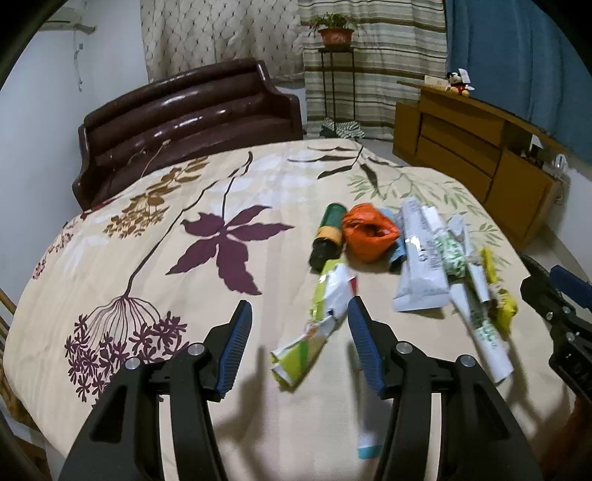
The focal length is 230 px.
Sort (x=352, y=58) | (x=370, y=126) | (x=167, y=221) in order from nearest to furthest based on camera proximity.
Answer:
(x=167, y=221) < (x=352, y=58) < (x=370, y=126)

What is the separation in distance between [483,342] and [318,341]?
119 mm

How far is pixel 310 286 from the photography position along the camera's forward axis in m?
0.17

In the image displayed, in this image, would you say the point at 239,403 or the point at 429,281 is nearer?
the point at 239,403

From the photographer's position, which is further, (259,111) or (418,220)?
(259,111)

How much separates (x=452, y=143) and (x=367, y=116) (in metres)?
1.00

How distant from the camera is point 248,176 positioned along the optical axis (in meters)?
0.32

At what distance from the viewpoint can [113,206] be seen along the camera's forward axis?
0.33m

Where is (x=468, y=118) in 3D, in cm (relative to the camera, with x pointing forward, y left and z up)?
(85.7, -95.7, 73.8)

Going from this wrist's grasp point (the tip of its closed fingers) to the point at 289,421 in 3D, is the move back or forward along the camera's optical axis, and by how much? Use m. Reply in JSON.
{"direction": "back", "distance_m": 0.027}

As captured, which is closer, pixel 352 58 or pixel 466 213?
pixel 466 213

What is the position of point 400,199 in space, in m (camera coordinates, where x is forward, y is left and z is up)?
(0.249, -0.121, 0.059)

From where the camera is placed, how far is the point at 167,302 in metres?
0.17

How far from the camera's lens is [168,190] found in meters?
0.33

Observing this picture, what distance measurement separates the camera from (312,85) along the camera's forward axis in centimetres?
182.9

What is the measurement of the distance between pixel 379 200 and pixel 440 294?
5.70 inches

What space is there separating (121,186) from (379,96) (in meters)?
2.27

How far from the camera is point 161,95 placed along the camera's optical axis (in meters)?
1.39

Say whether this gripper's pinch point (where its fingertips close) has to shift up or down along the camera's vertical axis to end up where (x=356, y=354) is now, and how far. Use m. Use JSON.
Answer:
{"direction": "down", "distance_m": 0.033}

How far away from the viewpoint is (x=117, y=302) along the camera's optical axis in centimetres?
16.4

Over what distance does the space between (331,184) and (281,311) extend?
184mm

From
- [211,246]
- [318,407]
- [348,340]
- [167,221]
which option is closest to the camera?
[318,407]

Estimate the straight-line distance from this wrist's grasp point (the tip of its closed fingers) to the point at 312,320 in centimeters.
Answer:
1.6

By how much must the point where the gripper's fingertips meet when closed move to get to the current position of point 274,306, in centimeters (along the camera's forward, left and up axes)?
(3.2, 1.8, -0.8)

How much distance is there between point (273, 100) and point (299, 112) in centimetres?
31.7

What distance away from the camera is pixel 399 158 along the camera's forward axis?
5.507 feet

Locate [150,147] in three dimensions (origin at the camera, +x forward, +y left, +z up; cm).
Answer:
(144.9, 123.2, 83.6)
